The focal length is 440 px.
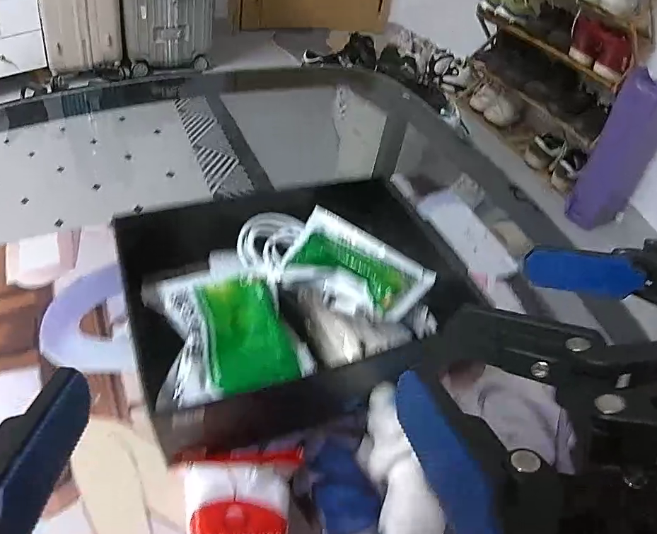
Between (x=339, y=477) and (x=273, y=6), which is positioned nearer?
(x=339, y=477)

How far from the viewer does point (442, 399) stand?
0.101m

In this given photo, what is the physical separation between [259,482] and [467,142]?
1.533 ft

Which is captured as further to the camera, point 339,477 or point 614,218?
point 614,218

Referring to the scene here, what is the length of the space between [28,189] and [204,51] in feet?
4.442

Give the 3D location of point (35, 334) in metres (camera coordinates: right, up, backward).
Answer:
(-0.181, -0.045, -0.225)

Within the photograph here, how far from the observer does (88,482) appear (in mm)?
178

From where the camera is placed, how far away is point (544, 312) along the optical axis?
0.332 m

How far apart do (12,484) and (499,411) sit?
0.890ft

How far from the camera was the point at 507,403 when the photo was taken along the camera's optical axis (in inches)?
10.46

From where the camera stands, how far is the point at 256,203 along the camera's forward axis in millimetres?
248

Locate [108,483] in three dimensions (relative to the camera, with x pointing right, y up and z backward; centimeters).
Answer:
(-10.6, -11.3, -18.1)

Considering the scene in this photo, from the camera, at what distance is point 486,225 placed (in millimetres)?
397

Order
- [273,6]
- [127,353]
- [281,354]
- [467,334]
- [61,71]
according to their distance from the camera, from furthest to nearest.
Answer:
1. [273,6]
2. [61,71]
3. [127,353]
4. [281,354]
5. [467,334]

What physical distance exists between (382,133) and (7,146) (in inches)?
18.91

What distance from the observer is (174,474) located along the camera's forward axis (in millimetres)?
194

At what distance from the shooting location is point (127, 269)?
0.644 ft

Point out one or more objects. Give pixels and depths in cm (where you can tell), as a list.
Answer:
- red-and-white packet (237,518): 16.8 cm
- coiled white cable (269,239)
- black box (134,292): 19.3 cm
- glass table (35,179)
- white plush toy (403,483): 18.6 cm
